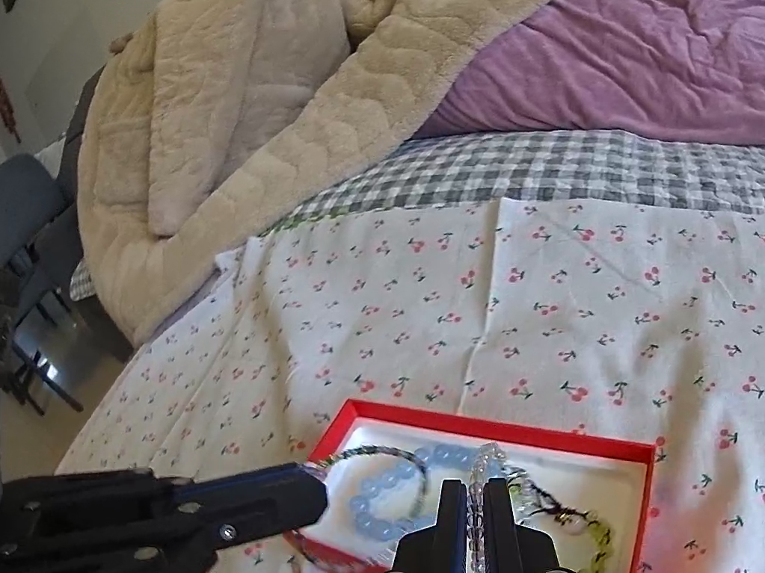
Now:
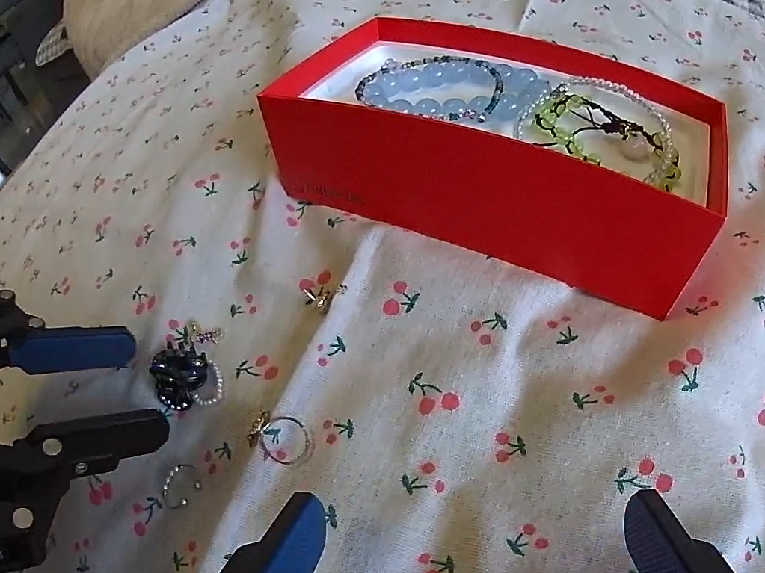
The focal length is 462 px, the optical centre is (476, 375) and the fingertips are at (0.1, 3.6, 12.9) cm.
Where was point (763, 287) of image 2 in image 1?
out of view
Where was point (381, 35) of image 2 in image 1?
[359, 413]
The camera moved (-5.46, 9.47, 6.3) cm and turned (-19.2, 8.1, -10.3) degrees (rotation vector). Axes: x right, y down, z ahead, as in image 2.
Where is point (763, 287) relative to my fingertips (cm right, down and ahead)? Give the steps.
Match in image 1: out of view, so can't triangulate
Depth ≈ 16.3 cm
Right of the camera ≈ 12.0 cm
Down from the camera ≈ -3.7 cm
From the fingertips = (right, down, depth) − fingertips = (12.0, -3.7, 16.3) − (0.1, 3.6, 12.9) = (11.9, -7.3, 3.4) cm
Between the fingers? no
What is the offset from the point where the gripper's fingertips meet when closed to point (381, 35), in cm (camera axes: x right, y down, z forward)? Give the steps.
Match in image 1: (359, 413)
Lens distortion: too large to triangulate
Depth ≈ 18.8 cm
Right of the camera ≈ -4.9 cm
Down from the camera ≈ -17.7 cm
From the fingertips = (right, down, depth) − fingertips = (-4.9, -17.7, 18.8) − (0.1, 3.6, 12.9) = (-5.0, -21.3, 5.9) cm
Between the fingers? no
